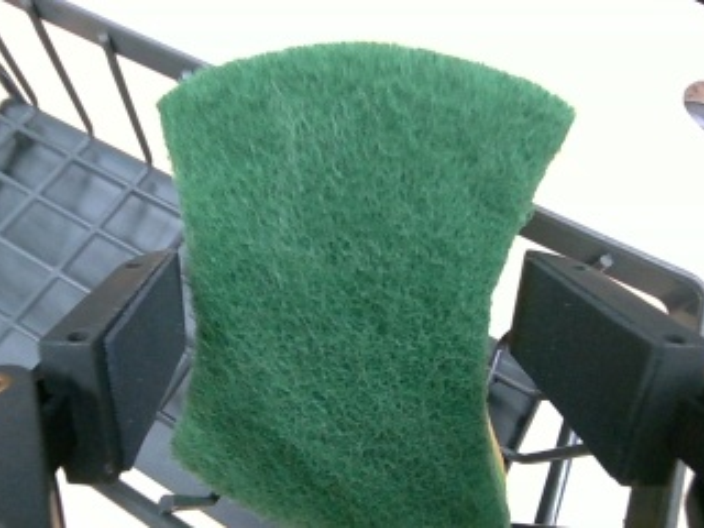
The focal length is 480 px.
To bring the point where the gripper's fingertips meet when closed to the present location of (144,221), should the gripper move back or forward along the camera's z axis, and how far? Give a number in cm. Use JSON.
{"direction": "forward", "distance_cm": 5.5}

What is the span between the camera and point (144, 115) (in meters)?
0.24

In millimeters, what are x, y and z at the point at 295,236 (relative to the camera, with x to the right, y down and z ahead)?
(-11, -5, 90)

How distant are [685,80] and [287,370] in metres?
0.32

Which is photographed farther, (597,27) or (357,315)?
(597,27)

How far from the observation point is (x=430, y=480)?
0.269 ft

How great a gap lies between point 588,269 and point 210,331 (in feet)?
0.23

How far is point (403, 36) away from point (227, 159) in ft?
0.77

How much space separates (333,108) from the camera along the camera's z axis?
0.277 ft

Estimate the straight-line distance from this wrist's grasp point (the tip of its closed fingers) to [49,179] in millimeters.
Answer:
122

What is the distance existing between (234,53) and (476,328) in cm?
23.8

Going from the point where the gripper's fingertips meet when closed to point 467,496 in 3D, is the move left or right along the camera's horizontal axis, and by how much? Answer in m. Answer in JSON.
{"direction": "right", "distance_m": 0.021}

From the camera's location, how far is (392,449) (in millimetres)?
81

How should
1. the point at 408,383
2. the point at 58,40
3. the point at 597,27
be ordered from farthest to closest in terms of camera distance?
the point at 597,27
the point at 58,40
the point at 408,383

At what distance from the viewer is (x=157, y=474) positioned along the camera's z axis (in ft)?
0.48

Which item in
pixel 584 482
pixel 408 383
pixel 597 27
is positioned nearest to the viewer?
pixel 408 383

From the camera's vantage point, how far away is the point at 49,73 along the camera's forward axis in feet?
0.79

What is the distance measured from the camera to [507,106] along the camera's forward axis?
0.08 metres

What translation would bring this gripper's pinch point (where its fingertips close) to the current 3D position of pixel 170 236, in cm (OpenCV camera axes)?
(-6.4, -1.6, 5.5)

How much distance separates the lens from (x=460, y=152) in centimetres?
8.3

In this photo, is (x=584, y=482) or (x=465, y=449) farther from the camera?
(x=584, y=482)

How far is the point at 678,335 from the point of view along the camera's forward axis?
2.74 inches

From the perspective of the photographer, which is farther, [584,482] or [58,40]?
[58,40]

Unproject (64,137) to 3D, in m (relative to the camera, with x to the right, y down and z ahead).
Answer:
(-0.111, -0.049, 0.175)

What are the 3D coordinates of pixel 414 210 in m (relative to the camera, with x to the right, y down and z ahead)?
(0.011, -0.009, 0.086)

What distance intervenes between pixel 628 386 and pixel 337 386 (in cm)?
4.3

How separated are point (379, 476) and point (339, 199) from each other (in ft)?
0.16
